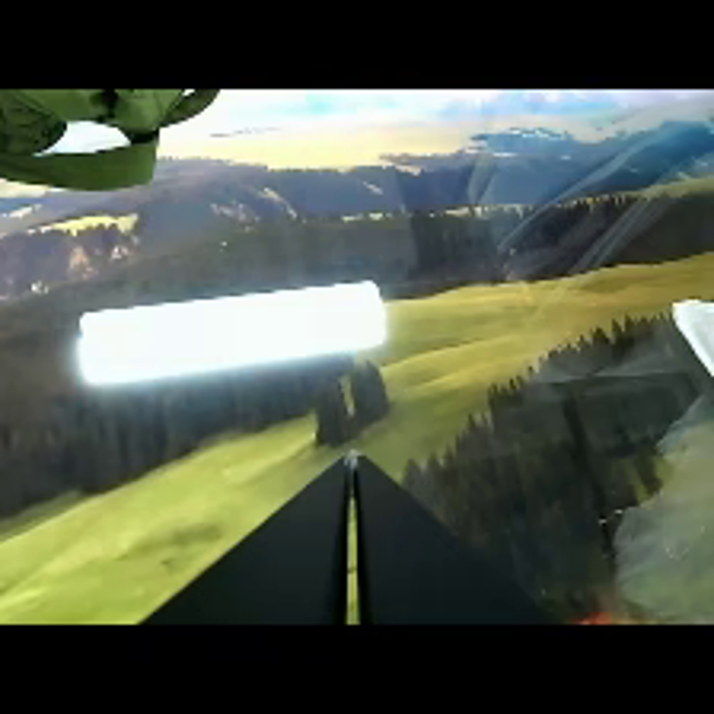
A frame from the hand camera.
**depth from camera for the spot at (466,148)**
Roughly 74.3 centimeters.

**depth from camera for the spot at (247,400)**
Roughly 57.0 centimeters.

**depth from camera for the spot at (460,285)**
Roughly 67.3 centimeters.

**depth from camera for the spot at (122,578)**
Roughly 50.1 centimeters.

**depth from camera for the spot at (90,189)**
Roughly 59.8 centimeters.

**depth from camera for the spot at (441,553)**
Roughly 13.0 centimeters.

